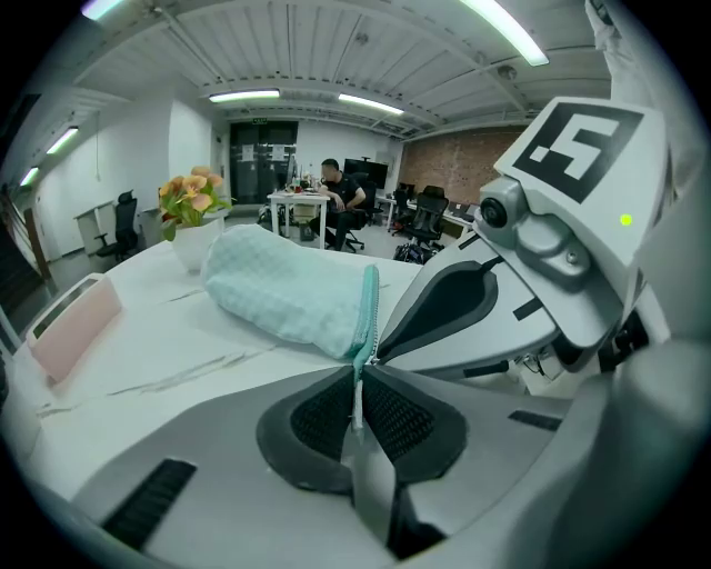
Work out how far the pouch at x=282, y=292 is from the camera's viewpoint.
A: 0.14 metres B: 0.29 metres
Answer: A
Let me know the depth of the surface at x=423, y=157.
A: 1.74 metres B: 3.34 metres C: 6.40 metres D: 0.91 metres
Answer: B
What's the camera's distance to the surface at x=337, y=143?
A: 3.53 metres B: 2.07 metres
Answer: A
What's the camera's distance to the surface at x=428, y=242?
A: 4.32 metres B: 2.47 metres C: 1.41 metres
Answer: B
